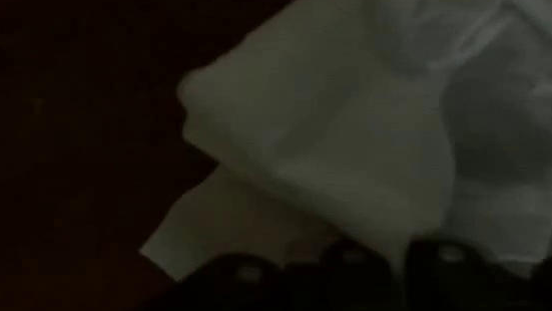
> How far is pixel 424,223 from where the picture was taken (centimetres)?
13.7 centimetres
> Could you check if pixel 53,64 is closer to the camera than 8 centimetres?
no
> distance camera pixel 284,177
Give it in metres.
0.137 metres
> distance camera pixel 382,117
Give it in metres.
0.137 metres
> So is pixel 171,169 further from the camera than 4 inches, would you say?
yes
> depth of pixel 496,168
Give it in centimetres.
15.1 centimetres
